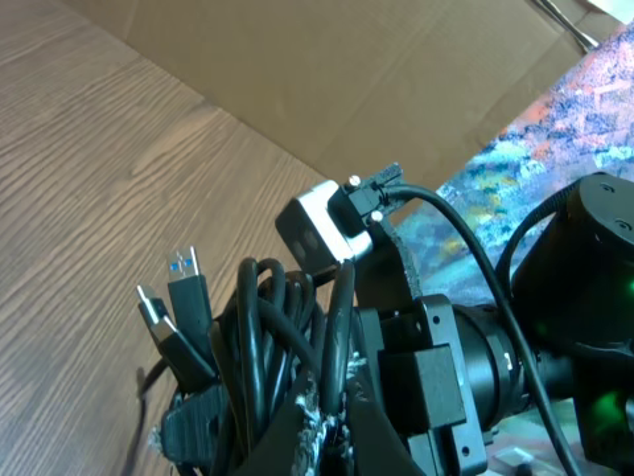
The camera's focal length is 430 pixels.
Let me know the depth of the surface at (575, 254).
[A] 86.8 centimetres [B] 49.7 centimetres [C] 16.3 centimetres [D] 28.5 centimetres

C

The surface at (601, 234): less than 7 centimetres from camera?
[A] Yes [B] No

B

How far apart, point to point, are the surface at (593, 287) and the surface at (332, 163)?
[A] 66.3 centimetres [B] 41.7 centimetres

A

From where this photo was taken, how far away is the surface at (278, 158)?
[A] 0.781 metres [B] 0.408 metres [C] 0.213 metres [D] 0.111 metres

A

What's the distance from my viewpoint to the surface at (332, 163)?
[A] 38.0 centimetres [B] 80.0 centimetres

B

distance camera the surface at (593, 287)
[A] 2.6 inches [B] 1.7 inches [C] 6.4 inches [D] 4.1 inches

C

